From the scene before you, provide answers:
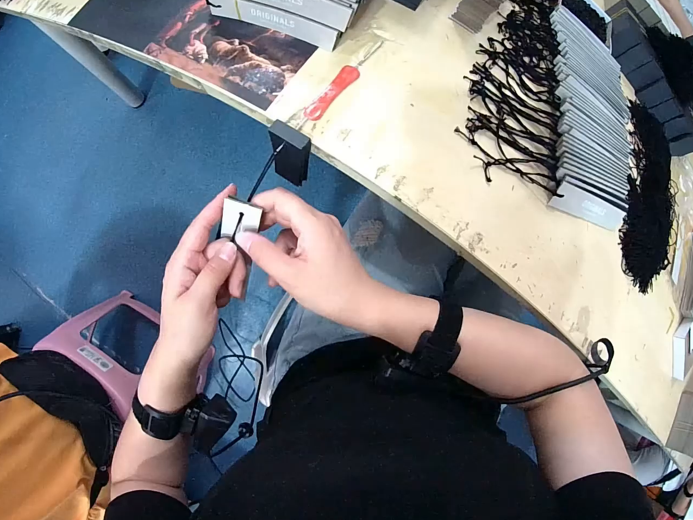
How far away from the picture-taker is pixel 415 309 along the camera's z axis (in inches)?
10.08

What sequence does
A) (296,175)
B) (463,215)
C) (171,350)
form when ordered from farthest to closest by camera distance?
1. (296,175)
2. (463,215)
3. (171,350)

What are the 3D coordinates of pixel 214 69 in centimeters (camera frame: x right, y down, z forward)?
(-11.0, -16.7, 23.9)

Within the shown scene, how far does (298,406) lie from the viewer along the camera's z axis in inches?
14.61

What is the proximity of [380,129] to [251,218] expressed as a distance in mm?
129

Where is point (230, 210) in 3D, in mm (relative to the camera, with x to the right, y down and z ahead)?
(-92, -40, 253)

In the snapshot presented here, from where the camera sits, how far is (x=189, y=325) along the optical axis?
225 mm

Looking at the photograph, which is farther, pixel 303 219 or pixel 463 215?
pixel 463 215

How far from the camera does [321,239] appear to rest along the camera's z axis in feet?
0.789

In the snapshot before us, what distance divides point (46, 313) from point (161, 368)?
1115 mm

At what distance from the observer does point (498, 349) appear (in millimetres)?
238

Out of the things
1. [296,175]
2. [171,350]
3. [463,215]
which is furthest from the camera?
[296,175]

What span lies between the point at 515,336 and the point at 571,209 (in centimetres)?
15.8

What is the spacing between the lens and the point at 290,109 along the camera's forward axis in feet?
0.826

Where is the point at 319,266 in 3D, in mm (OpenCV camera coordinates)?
(-20, 5, 242)

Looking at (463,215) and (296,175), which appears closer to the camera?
(463,215)

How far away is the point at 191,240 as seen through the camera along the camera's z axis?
24.1cm

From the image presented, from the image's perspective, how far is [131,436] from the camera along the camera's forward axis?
25.1cm

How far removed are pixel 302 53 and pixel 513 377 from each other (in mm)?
327

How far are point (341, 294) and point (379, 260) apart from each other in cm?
17.9

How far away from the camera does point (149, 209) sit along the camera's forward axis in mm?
900

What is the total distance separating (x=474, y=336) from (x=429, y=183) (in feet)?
0.426
